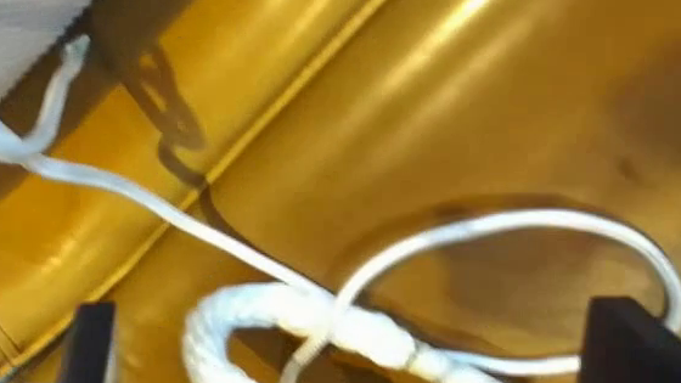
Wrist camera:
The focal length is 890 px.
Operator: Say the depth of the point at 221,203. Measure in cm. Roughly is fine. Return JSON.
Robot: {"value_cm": 40}
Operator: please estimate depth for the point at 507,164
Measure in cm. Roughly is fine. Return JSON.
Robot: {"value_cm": 37}
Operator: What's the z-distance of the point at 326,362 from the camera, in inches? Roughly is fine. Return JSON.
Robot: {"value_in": 16}
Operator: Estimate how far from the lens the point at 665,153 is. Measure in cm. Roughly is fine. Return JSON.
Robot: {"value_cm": 37}
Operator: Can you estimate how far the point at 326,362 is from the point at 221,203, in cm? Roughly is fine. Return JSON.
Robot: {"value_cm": 9}
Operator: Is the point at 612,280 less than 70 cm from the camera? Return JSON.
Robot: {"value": true}
